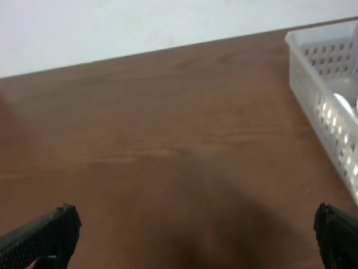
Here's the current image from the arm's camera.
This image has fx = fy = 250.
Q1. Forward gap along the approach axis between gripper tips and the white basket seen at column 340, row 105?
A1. 0.168 metres

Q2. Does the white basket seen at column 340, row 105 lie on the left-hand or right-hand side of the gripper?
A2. right

